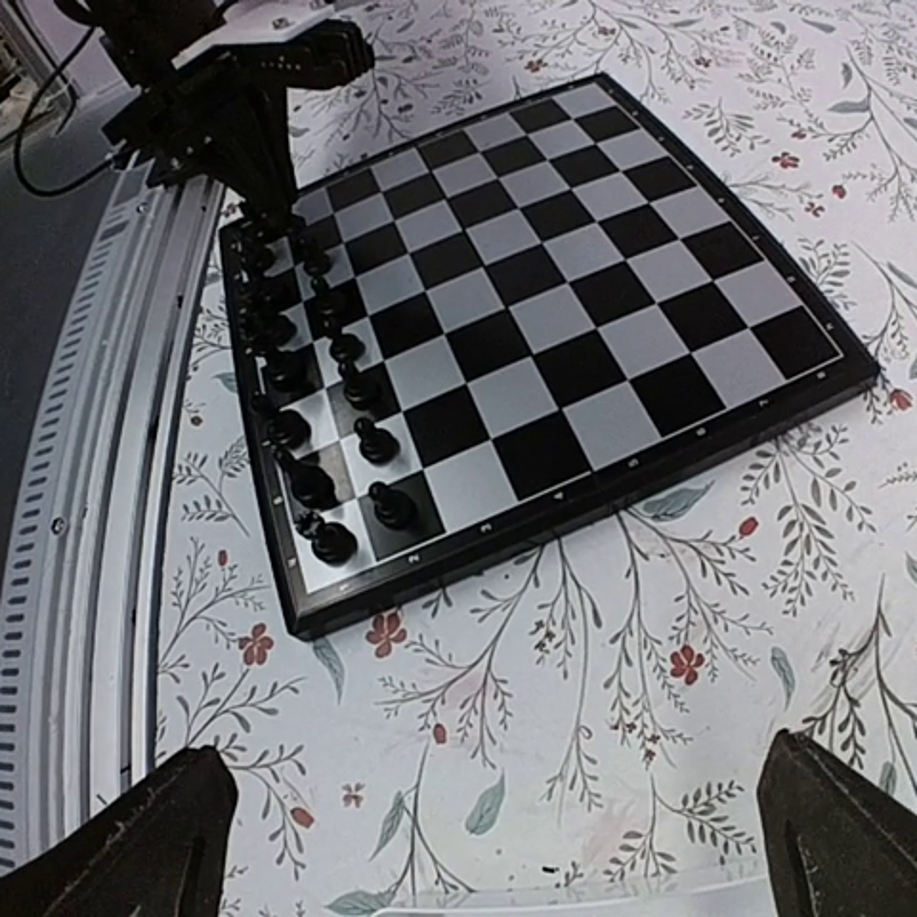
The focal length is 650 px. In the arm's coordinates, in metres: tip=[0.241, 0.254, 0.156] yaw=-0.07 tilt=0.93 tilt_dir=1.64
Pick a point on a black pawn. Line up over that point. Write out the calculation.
Black pawn: at (377, 444)
Spot straight below the gripper: (566, 773)
Error right in the image ≈ -0.071 m
Error up in the image ≈ 0.137 m
Image right, in the arm's axes = (cos(yaw), sin(yaw)) = (cos(-0.07), sin(-0.07)) = (0.998, -0.070)
Image up, in the arm's axes = (-sin(yaw), cos(yaw)) = (0.070, 0.998)
Move = error right * image right + error up * image up = -0.071 * (0.998, -0.070) + 0.137 * (0.070, 0.998) = (-0.061, 0.142) m
Goal = tip + move = (0.241, 0.254) + (-0.061, 0.142) = (0.180, 0.396) m
Distance to move = sqrt((-0.061)^2 + 0.142^2) = 0.155 m
Lined up to begin with (within 0.02 m)? 0.155 >= 0.02, so no
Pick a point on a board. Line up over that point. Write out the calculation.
Board: at (581, 323)
Spot straight below the gripper: (566, 773)
Error right in the image ≈ 0.022 m
Error up in the image ≈ 0.191 m
Image right, in the arm's axes = (cos(yaw), sin(yaw)) = (cos(-0.07), sin(-0.07)) = (0.998, -0.070)
Image up, in the arm's axes = (-sin(yaw), cos(yaw)) = (0.070, 0.998)
Move = error right * image right + error up * image up = 0.022 * (0.998, -0.070) + 0.191 * (0.070, 0.998) = (0.035, 0.189) m
Goal = tip + move = (0.241, 0.254) + (0.035, 0.189) = (0.276, 0.443) m
Distance to move = sqrt(0.035^2 + 0.189^2) = 0.192 m
Lined up to begin with (within 0.02 m)? 0.192 >= 0.02, so no
